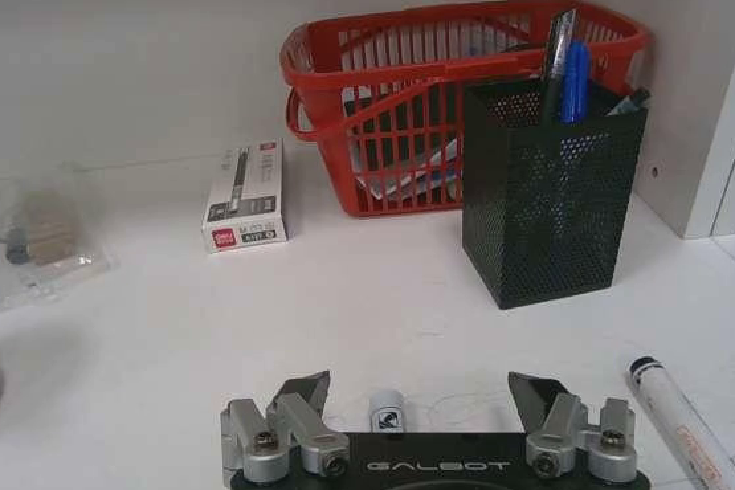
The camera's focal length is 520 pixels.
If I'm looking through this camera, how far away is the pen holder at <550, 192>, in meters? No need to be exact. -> 0.27 m from the camera.
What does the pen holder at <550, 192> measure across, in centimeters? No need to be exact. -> I'd say 10 cm.
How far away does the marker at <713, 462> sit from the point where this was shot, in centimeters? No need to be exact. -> Maybe 21 cm.
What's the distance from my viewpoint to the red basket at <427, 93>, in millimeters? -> Close to 324 mm.
